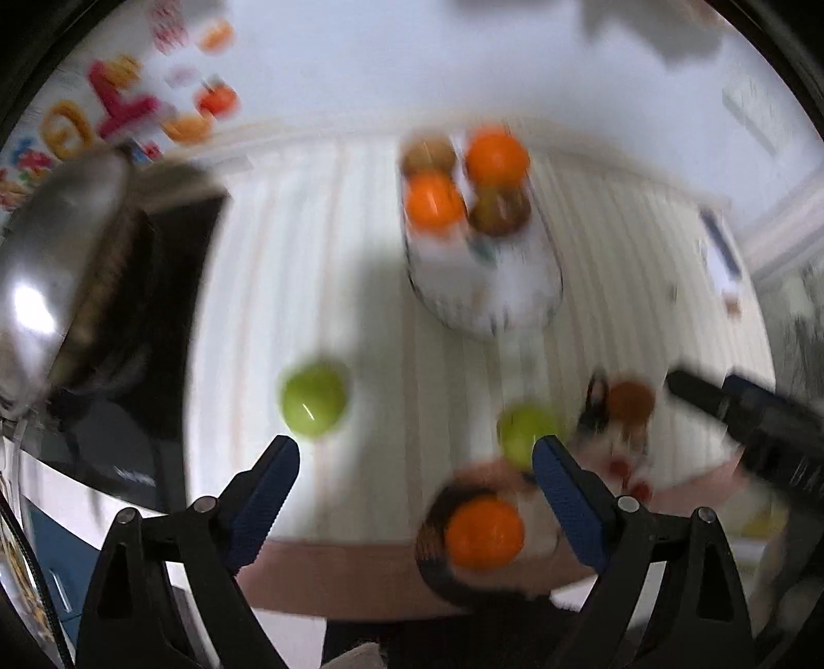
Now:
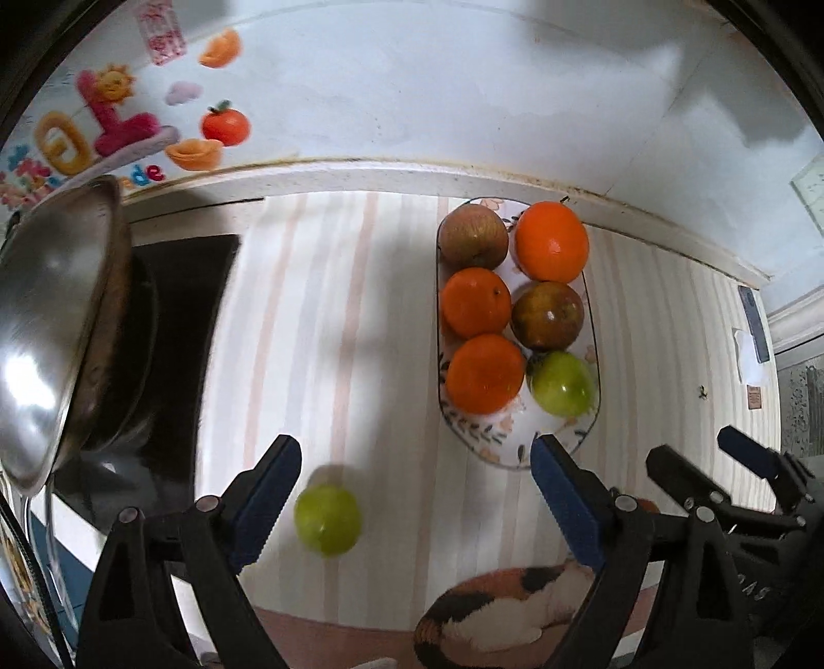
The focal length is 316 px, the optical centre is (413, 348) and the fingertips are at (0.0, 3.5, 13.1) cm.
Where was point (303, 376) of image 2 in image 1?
[289, 286]
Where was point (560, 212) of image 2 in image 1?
[499, 132]
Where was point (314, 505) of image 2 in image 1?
[301, 387]
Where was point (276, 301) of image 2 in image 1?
[263, 235]
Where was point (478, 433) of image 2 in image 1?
[450, 310]
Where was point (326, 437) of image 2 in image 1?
[311, 329]
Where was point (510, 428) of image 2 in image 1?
[479, 303]
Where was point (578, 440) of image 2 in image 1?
[549, 318]
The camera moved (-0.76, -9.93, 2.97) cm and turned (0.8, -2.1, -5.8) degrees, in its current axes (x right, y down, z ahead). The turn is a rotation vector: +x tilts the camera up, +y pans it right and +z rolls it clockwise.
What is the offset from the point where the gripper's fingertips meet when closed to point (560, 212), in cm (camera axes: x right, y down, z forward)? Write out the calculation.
Match in image 1: (499, 132)
Lens distortion: too large to triangulate
Depth ~ 25.6 cm
Right of the camera ~ 13.9 cm
Down from the camera ~ -12.9 cm
Offset = (right, down, depth) - fingertips = (13.9, -12.9, 25.6) - (0.0, 3.5, 13.1) = (13.9, -16.4, 12.5) cm
If I closed now, would that point be between the fingertips? no
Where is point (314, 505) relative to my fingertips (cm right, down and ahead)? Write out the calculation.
Match in image 1: (301, 387)
Lens distortion: too large to triangulate
Depth ~ 21.2 cm
Right of the camera ~ -7.5 cm
Down from the camera ~ 12.0 cm
Offset = (right, down, depth) - fingertips = (-7.5, 12.0, 21.2) - (0.0, 3.5, 13.1) = (-7.5, 8.5, 8.1) cm
If I closed now, would that point be between the fingertips? no
